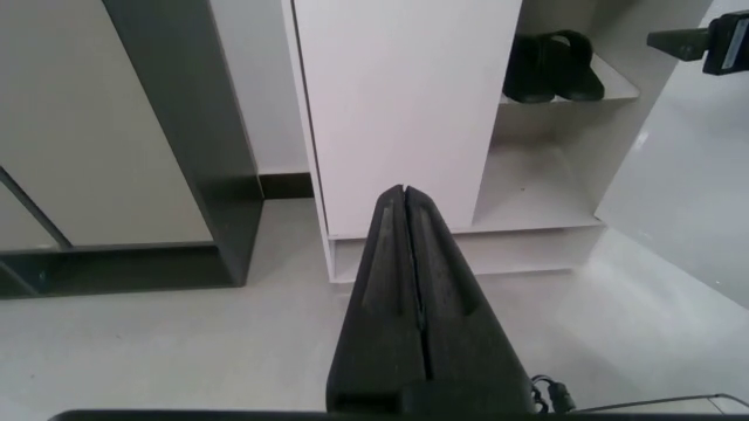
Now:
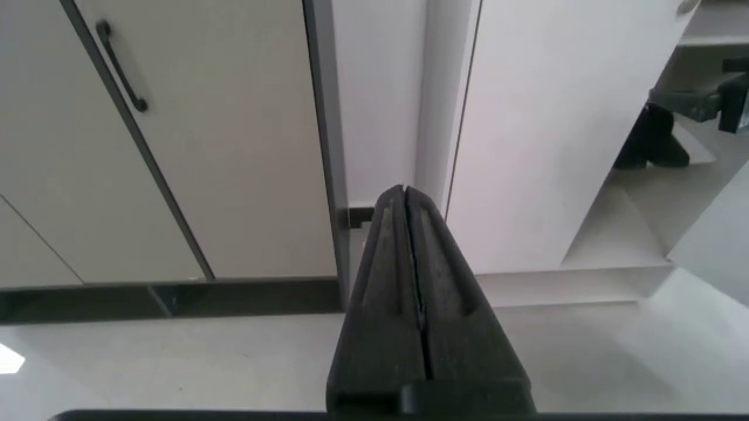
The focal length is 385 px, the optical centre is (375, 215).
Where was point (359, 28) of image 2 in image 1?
out of view
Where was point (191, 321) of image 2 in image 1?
[64, 300]
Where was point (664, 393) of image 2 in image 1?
[591, 370]
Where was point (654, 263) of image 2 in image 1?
[584, 223]
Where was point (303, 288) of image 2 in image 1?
[192, 260]
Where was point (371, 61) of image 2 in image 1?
out of view
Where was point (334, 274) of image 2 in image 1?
[209, 238]
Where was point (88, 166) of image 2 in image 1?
out of view
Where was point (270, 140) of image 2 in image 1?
[71, 62]
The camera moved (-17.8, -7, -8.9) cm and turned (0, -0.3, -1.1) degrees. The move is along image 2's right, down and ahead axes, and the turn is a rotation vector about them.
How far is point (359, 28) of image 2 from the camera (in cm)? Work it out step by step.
Match in image 1: out of view, so can't triangulate
Estimated depth ~ 62.2 cm
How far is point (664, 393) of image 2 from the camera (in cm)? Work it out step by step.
Match in image 1: (591, 370)
Lens distortion: small
Corrected for the turn = (591, 370) rotated by (0, 0.3, 1.1) degrees = (591, 375)
Disparity in x = 591 - 664 = -73 px
Pixels from centre = 591 - 375 = 216 px
Depth = (focal length * move right - pixels from centre * move ahead) / disparity = (385 * (-17.8) - 216 * (-8.9)) / (-73) = (-6853 - (-1922.4)) / (-73) = -4930.6 / (-73) = 67.5 cm
